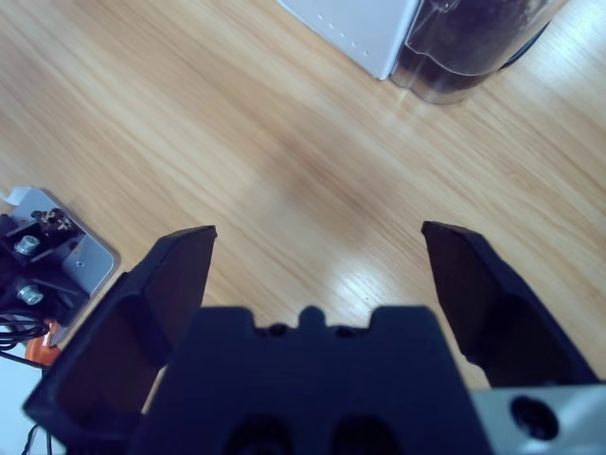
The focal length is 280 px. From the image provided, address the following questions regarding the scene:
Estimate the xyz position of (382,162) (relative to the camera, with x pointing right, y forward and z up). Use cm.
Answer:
(6.3, 24.8, 6.9)

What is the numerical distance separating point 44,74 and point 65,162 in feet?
0.297

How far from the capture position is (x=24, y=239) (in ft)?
0.726

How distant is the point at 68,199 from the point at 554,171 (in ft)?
1.435

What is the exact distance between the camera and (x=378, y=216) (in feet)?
0.816

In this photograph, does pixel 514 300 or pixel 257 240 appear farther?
pixel 257 240

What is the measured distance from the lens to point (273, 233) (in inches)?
9.93

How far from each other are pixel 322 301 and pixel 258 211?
0.324ft

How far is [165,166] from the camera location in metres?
0.254

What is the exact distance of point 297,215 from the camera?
25.1 cm

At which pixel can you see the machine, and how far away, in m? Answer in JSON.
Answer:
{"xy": [365, 28], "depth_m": 0.201}

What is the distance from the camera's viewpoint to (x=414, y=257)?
9.76 inches

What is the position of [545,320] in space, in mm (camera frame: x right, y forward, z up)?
(54, 64, -18)

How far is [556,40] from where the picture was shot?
0.785 feet

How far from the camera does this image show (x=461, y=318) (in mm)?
91

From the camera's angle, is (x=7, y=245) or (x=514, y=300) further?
(x=7, y=245)

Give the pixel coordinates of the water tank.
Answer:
(469, 46)

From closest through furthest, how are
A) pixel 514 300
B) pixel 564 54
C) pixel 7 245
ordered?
1. pixel 514 300
2. pixel 7 245
3. pixel 564 54

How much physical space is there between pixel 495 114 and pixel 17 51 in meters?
0.457
